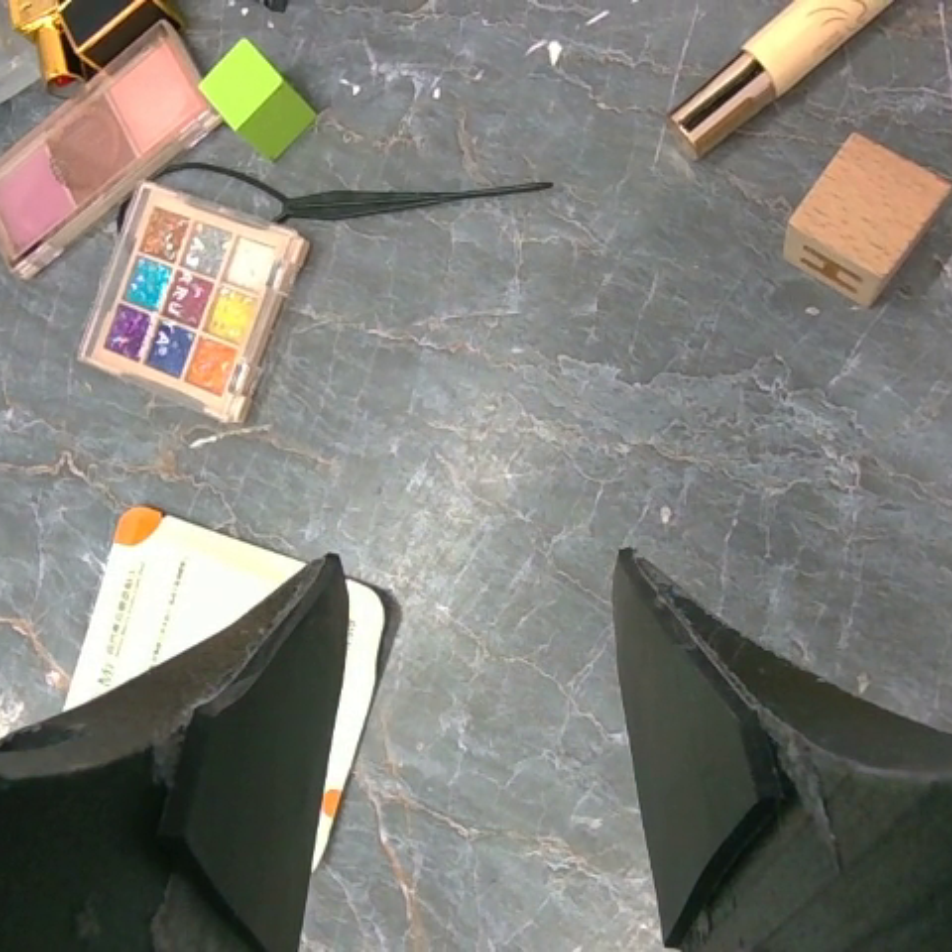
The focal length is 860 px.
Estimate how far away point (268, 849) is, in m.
0.096
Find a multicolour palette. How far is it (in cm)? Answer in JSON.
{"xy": [197, 282], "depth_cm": 30.7}
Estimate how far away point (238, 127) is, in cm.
29.0
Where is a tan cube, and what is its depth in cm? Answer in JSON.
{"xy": [861, 219], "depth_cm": 22.4}
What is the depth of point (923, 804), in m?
0.045
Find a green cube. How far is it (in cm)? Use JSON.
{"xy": [260, 104], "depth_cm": 28.8}
